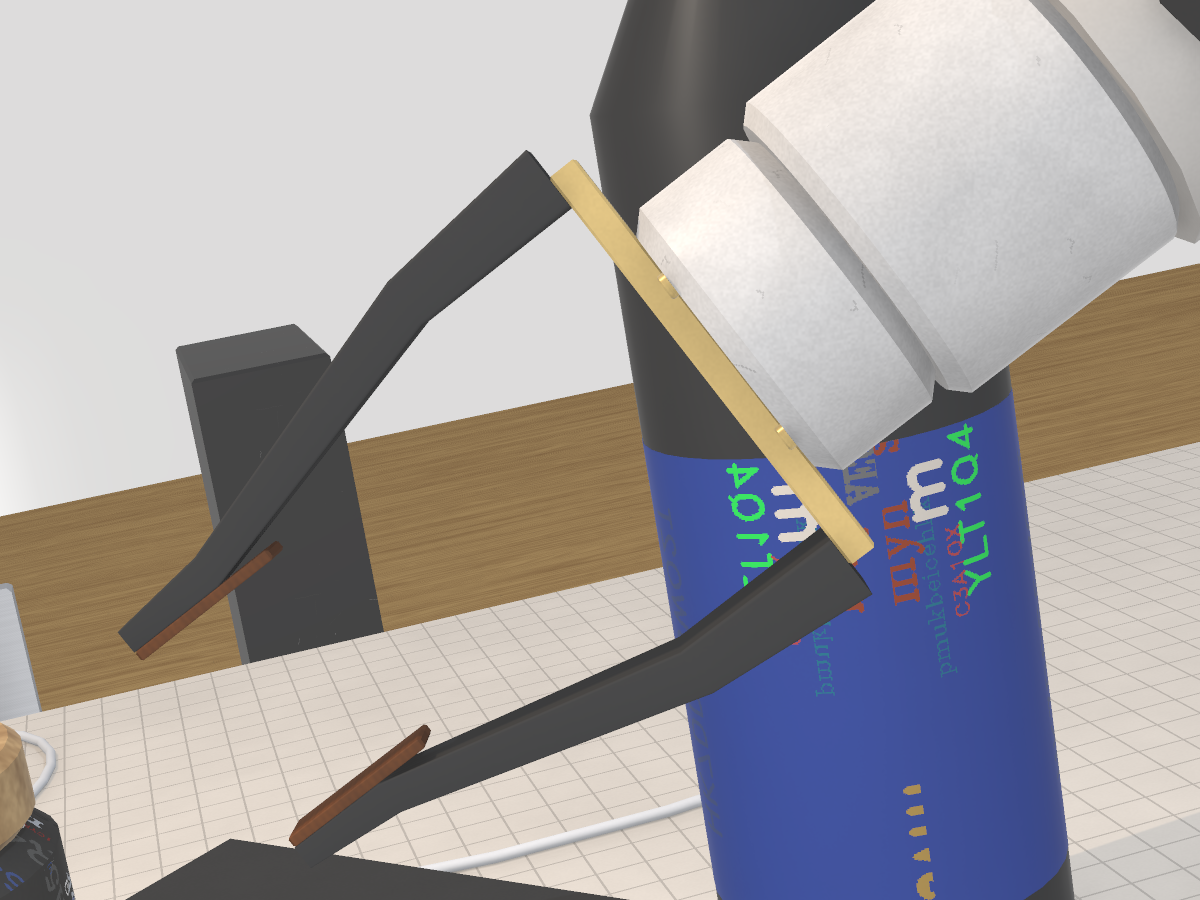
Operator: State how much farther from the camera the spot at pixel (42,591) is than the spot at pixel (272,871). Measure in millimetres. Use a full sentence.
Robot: Taking the spot at pixel (272,871) as the reference, the spot at pixel (42,591) is farther away by 3307 millimeters.
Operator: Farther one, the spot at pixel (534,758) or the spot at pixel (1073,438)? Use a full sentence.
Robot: Comparing how far the spot at pixel (534,758) and the spot at pixel (1073,438) are from the camera, the farther is the spot at pixel (1073,438).
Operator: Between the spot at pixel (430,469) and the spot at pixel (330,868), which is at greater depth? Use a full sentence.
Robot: Between the spot at pixel (430,469) and the spot at pixel (330,868), the one lying at greater depth is the spot at pixel (430,469).
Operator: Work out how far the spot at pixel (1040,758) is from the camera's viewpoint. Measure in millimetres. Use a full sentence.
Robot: In this image, the depth of the spot at pixel (1040,758) is roughly 470 millimeters.
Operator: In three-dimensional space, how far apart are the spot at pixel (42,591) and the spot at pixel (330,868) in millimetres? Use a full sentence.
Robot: Measured in 3D, the distance from the spot at pixel (42,591) to the spot at pixel (330,868) is 3465 millimeters.
